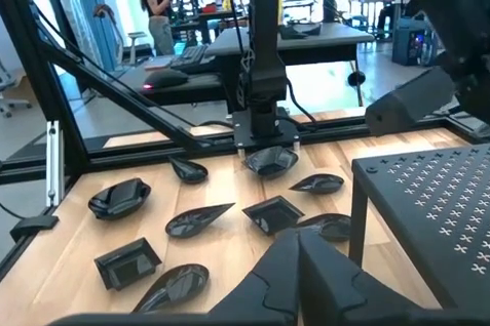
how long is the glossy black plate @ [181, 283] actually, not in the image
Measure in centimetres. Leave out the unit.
6.8
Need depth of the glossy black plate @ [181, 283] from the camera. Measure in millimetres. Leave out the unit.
352
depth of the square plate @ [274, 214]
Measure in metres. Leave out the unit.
0.446
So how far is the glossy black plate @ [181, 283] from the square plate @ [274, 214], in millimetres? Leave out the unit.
153
